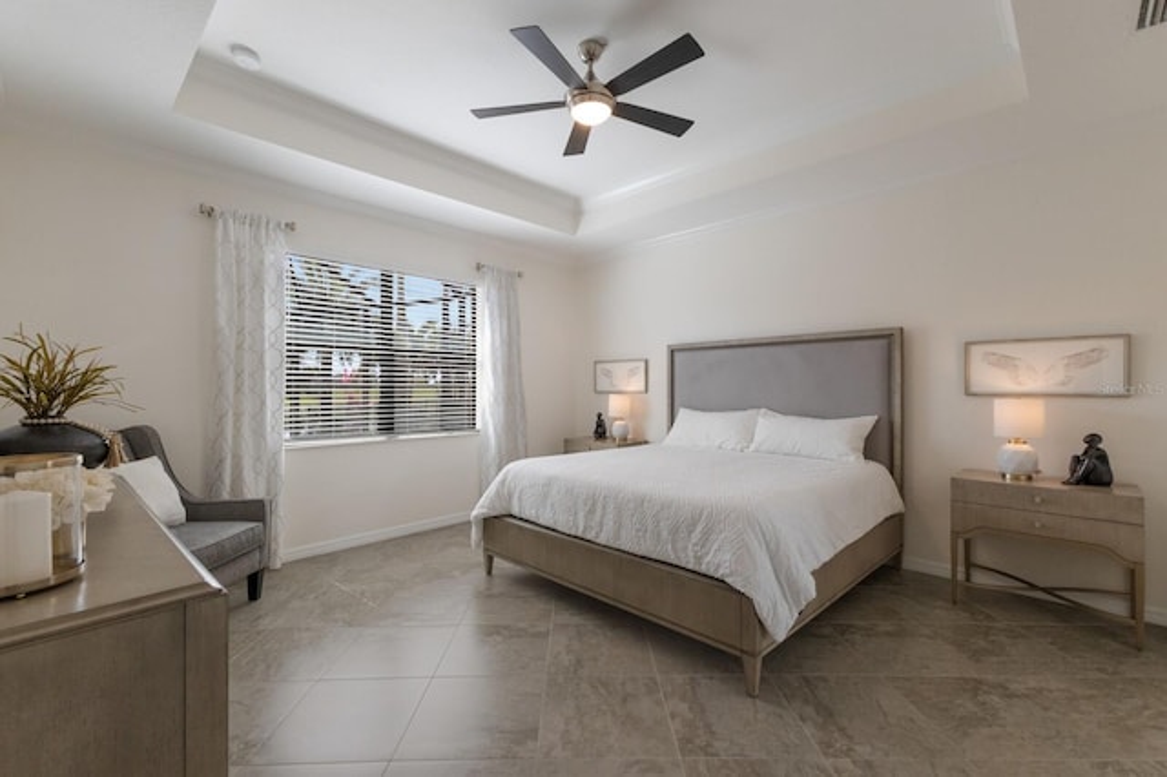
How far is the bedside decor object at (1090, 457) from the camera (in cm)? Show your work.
Opposite edges: (1091, 432), (1091, 486)
Actual size ~ 28.1 cm
Size in pixels = 486 - 432 = 54 px
Focal length ~ 490 px
Distance = focal length * actual size / size in pixels = 490 * 28.1 / 54 = 255.0 cm
